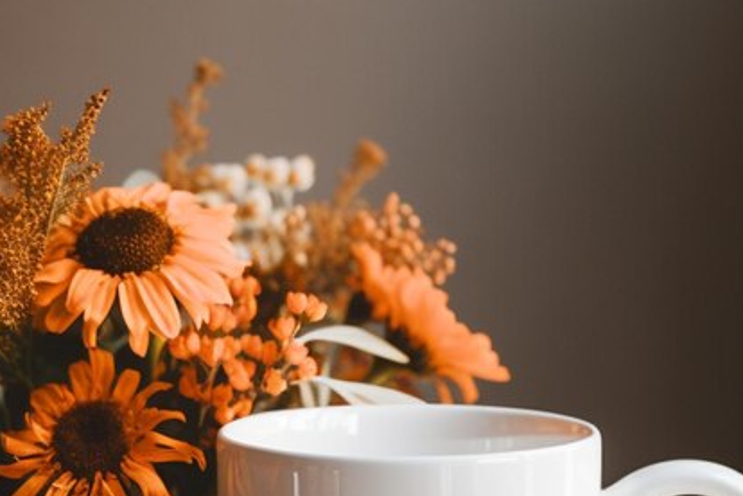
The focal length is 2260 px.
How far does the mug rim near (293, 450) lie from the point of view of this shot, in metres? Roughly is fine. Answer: 0.50 metres
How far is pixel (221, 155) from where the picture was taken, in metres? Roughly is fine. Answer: 0.71 metres
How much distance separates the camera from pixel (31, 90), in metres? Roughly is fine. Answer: 0.70 metres
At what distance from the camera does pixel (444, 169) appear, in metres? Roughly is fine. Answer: 0.71 metres
